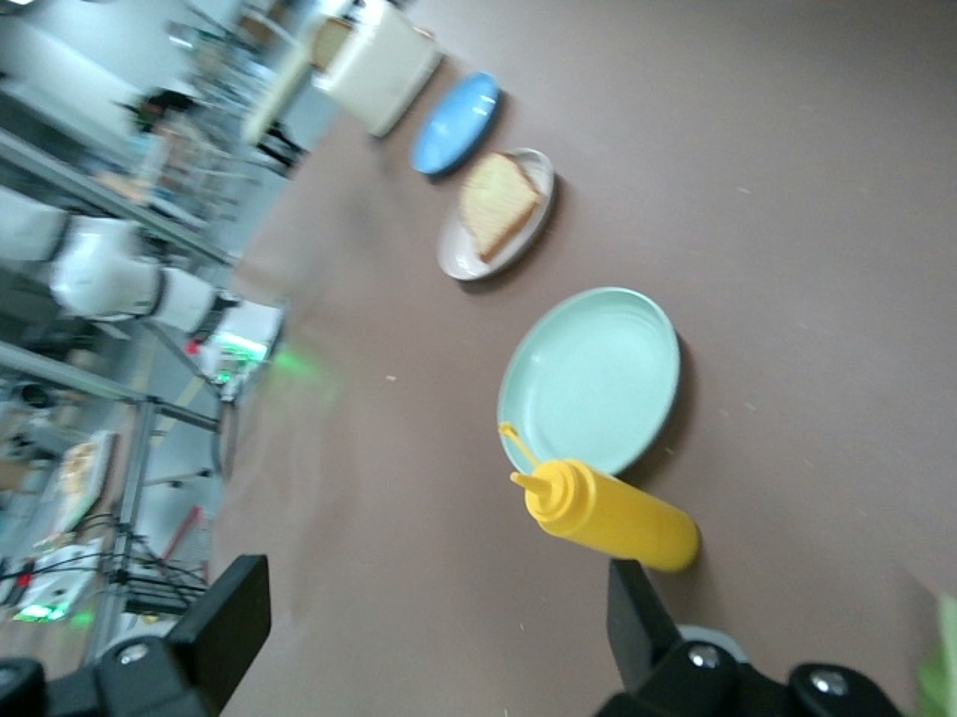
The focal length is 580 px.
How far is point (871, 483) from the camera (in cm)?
35.8
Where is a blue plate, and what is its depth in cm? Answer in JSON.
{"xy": [456, 126], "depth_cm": 99.3}
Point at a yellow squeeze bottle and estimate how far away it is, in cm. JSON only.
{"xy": [579, 504], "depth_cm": 33.5}
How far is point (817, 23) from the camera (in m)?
0.539
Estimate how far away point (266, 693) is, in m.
0.728
